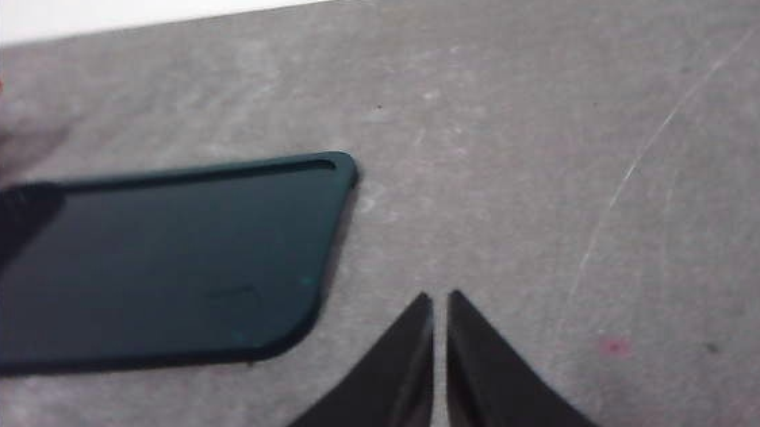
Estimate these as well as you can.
The flat dark tray seen at (169, 262) lies roughly 0.266 m from the fingertips.
